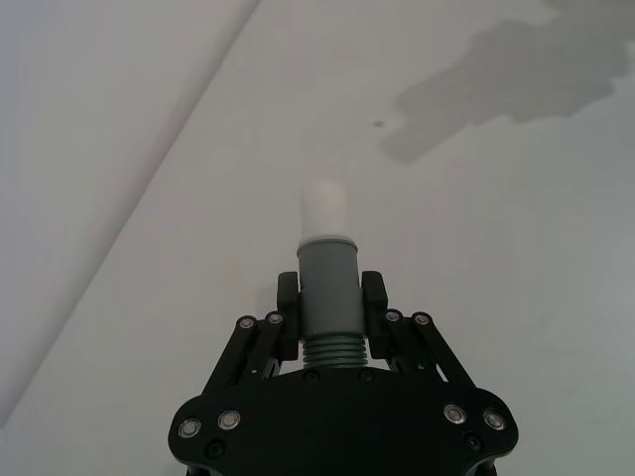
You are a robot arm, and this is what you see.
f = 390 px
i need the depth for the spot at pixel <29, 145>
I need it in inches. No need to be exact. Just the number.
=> 12
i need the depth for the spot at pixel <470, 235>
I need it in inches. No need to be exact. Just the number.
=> 9
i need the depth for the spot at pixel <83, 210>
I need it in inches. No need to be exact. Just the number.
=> 14
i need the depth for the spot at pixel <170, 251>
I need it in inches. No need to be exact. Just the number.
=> 13
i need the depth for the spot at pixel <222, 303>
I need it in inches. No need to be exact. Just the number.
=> 11
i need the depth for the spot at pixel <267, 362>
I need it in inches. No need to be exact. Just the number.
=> 5
